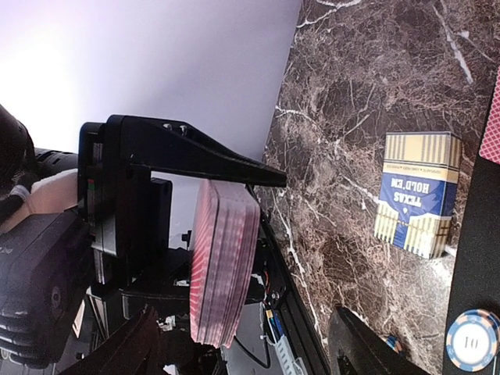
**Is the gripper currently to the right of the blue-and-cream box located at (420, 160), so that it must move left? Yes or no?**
No

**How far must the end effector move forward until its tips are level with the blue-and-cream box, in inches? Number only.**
3.8

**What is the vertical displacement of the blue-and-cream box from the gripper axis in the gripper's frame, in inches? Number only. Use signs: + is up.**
1.3

